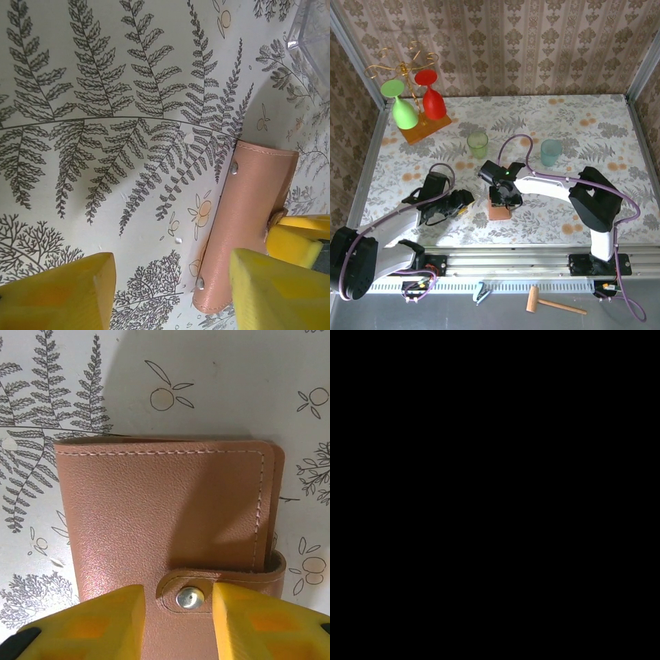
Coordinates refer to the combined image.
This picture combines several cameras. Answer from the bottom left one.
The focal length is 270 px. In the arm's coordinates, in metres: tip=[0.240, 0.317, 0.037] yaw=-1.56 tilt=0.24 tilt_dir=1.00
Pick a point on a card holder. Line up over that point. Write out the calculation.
Card holder: at (167, 508)
Going straight down, the gripper lands at: (179, 596)
Offset right in the picture ~ -0.004 m
Offset up in the picture ~ 0.032 m
Picture right, in the arm's axes = (cos(yaw), sin(yaw)) = (cos(-1.56), sin(-1.56)) = (0.011, -1.000)
Picture up, in the arm's axes = (-sin(yaw), cos(yaw)) = (1.000, 0.011)
Move = offset right * picture right + offset up * picture up = -0.004 * (0.011, -1.000) + 0.032 * (1.000, 0.011) = (0.032, 0.004) m
New position = tip + move = (0.240, 0.317) + (0.032, 0.004) = (0.272, 0.321) m
Distance to move = sqrt(0.032**2 + 0.004**2) = 0.032 m
Lined up before the move (within 0.02 m)? 0.032 >= 0.02, so no
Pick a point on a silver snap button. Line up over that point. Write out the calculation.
Silver snap button: at (194, 596)
Going straight down, the gripper lands at: (179, 596)
Offset right in the picture ~ 0.006 m
Offset up in the picture ~ 0.001 m
Picture right, in the arm's axes = (cos(yaw), sin(yaw)) = (cos(-1.56), sin(-1.56)) = (0.011, -1.000)
Picture up, in the arm's axes = (-sin(yaw), cos(yaw)) = (1.000, 0.011)
Move = offset right * picture right + offset up * picture up = 0.006 * (0.011, -1.000) + 0.001 * (1.000, 0.011) = (0.001, -0.006) m
New position = tip + move = (0.240, 0.317) + (0.001, -0.006) = (0.241, 0.311) m
Distance to move = sqrt(0.001**2 + (-0.006)**2) = 0.006 m
Lined up before the move (within 0.02 m)? 0.006 < 0.02, so yes
